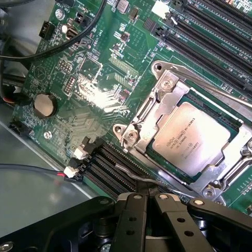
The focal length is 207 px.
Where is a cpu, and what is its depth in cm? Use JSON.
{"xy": [190, 138], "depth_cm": 14.1}
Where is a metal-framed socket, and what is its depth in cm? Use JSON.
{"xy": [143, 113], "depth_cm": 15.0}
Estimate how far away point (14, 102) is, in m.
0.173
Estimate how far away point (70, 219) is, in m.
0.088
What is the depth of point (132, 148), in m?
0.161
